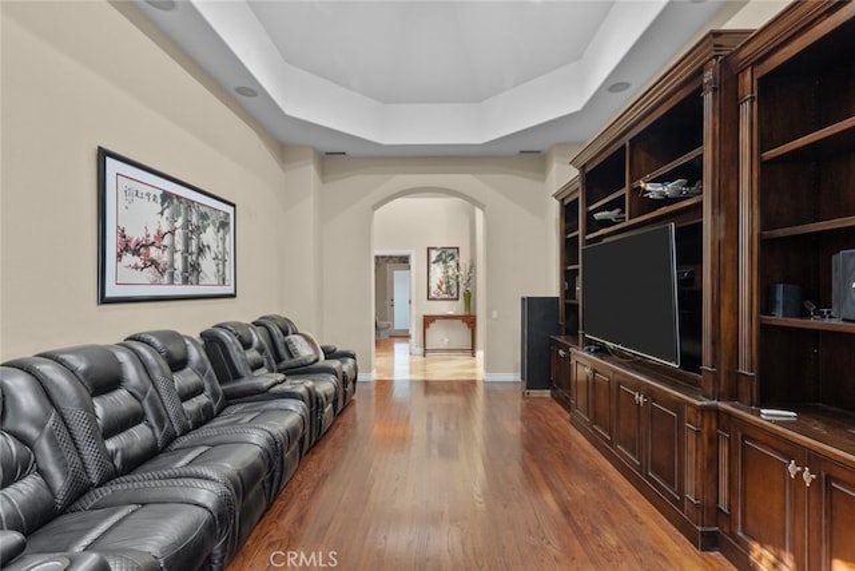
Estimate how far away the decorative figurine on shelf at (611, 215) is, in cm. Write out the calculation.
Opposite edges: (594, 219), (624, 213)
Physical size ≈ 27.8 cm
Size in pixels = √((624 − 594)² + (219 − 213)²) = 31 px
Focal length ≈ 440 px
Depth = focal length × physical size / size in pixels = 440 × 27.8 / 31 = 394.6 cm
